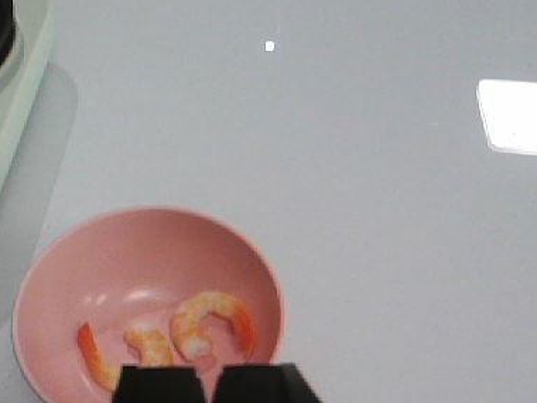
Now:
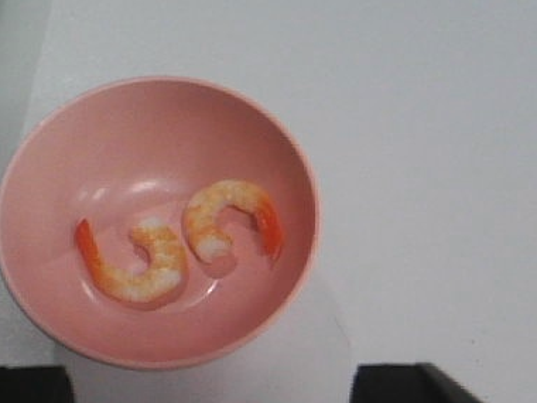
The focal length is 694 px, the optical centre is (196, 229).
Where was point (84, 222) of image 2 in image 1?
[85, 325]
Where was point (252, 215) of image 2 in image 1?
[229, 321]
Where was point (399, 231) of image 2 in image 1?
[353, 338]
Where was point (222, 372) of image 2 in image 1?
out of view
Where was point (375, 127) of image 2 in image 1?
[331, 254]
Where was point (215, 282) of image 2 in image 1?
hidden
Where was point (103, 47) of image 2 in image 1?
[105, 186]
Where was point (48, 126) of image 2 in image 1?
[61, 242]
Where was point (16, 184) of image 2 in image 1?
[32, 288]
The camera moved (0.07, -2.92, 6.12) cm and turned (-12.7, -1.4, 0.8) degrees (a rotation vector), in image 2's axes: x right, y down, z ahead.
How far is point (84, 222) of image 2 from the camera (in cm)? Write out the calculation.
Same point in image 1: (85, 325)
Lens distortion: small
With the camera's turn undone = (85, 325) rotated by (12.7, 1.4, -0.8) degrees = (103, 172)
Disparity in y = 172 - 222 = -50 px
Pixels from centre = 172 - 229 = -57 px
Depth = (focal length × move down - pixels from centre × move ahead) / disparity = (694 × (-2.92) - (-57) × 6.12) / (-50) = (-2026.48 - (-348.84)) / (-50) = -1677.64 / (-50) = 33.6 cm
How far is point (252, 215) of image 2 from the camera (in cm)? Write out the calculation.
Same point in image 1: (229, 321)
Lens distortion: small
With the camera's turn undone = (229, 321) rotated by (12.7, 1.4, -0.8) degrees = (246, 166)
Disparity in y = 166 - 215 = -49 px
Pixels from centre = 166 - 229 = -63 px
Depth = (focal length × move down - pixels from centre × move ahead) / disparity = (694 × (-2.92) - (-63) × 6.12) / (-49) = (-2026.48 - (-385.56)) / (-49) = -1640.92 / (-49) = 33.5 cm
